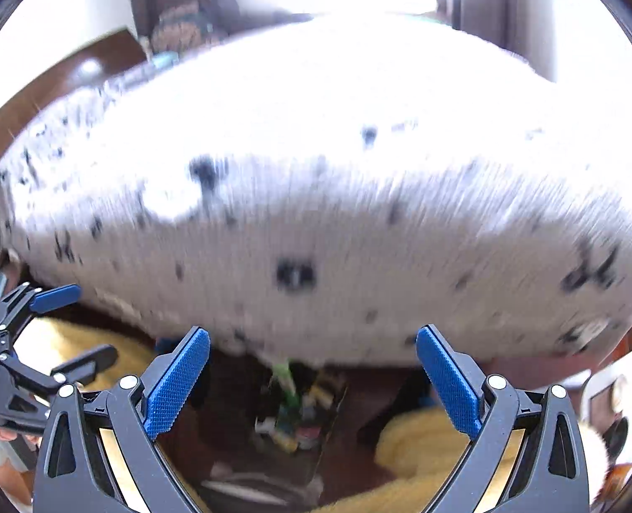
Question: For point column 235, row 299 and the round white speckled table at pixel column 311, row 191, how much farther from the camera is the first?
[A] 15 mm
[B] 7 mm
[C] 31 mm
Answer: C

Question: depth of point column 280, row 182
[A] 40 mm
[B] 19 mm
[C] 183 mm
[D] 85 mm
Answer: C

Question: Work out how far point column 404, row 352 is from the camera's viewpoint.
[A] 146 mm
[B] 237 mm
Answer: B

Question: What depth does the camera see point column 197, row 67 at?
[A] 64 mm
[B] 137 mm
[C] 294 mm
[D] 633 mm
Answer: D

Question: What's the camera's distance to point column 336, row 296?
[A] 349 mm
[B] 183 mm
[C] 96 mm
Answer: B

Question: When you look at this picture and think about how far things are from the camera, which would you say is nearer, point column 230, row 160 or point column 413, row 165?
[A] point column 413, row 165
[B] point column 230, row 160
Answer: A

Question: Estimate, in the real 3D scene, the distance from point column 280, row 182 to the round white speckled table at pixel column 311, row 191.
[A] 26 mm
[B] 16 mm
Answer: A

